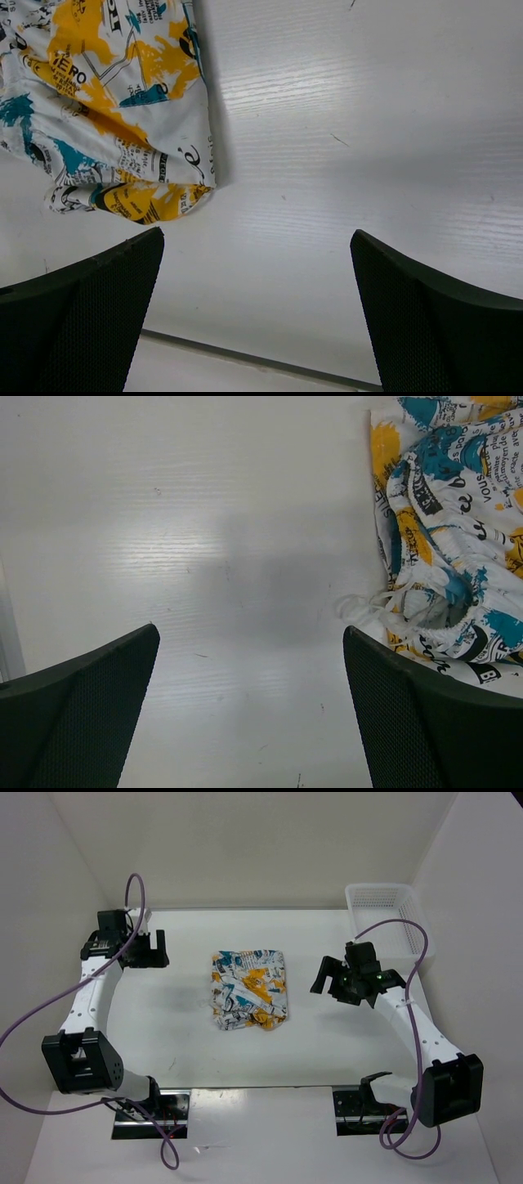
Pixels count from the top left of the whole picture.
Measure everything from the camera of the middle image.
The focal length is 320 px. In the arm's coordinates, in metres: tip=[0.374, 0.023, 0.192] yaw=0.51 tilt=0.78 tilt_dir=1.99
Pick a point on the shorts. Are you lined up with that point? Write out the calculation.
Shorts: at (457, 518)
Spot straight below the gripper: (239, 592)
Error right in the picture: about 0.198 m
Error up in the picture: about 0.074 m
Picture right, in the arm's axes = (cos(yaw), sin(yaw)) = (cos(0.51), sin(0.51)) = (0.873, 0.488)
Picture up, in the arm's axes = (-sin(yaw), cos(yaw)) = (-0.488, 0.873)
Move = error right * picture right + error up * picture up = 0.198 * (0.873, 0.488) + 0.074 * (-0.488, 0.873) = (0.137, 0.161) m
Goal = tip + move = (0.374, 0.023) + (0.137, 0.161) = (0.511, 0.184) m
Length of the move = sqrt(0.137^2 + 0.161^2) = 0.211 m
Lined up (within 0.02 m)? 0.211 >= 0.02, so no
